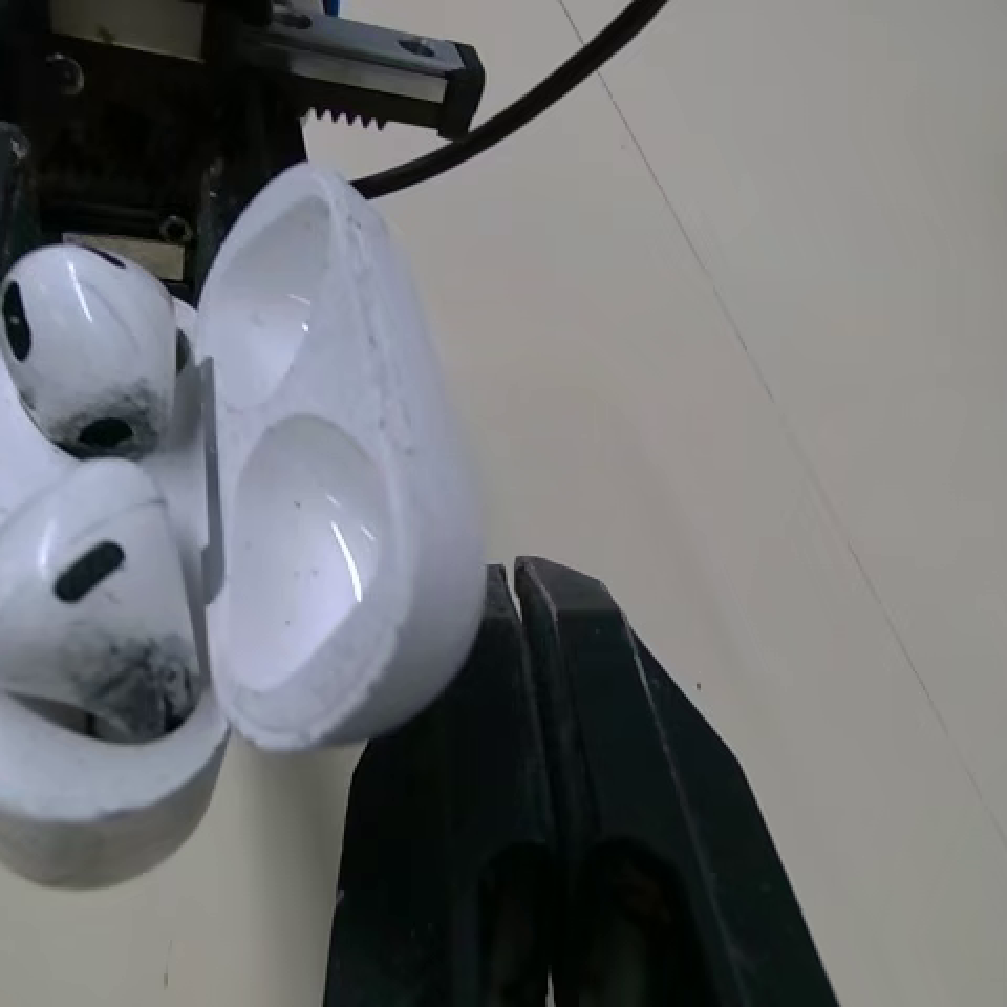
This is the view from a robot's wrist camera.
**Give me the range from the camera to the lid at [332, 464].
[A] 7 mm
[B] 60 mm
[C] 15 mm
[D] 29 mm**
B

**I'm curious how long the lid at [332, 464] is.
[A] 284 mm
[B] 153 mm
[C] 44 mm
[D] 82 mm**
C

